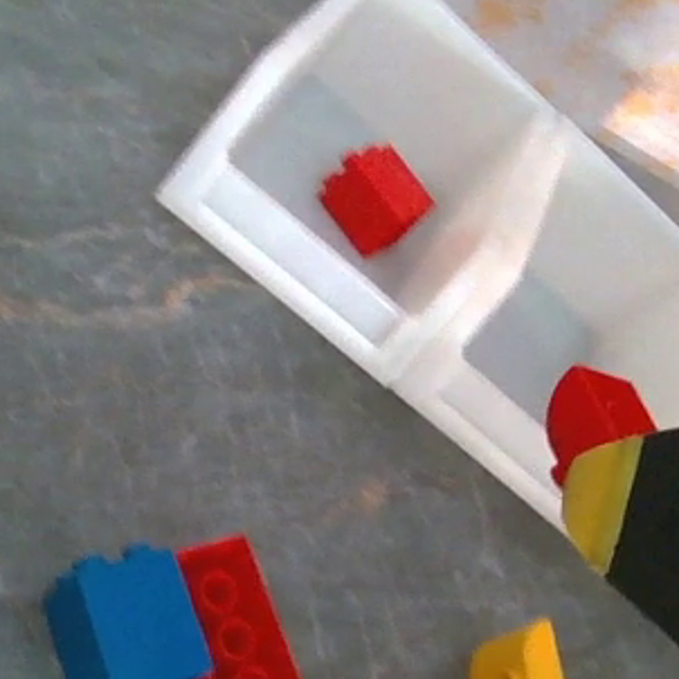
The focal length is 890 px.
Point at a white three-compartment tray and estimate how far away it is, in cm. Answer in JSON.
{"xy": [480, 306], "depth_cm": 35.8}
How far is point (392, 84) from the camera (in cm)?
45.6
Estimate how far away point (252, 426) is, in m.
0.349
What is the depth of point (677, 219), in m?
0.669
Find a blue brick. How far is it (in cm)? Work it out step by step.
Pixel: (131, 644)
Edge pixels: (58, 650), (189, 603)
Size in the image = sqrt((189 - 58)**2 + (650 - 603)**2) = 139 px
Physical size ~ 4.1 cm
Distance from the camera = focal length * physical size / size in the image = 890 * 4.1 / 139 = 26.3 cm
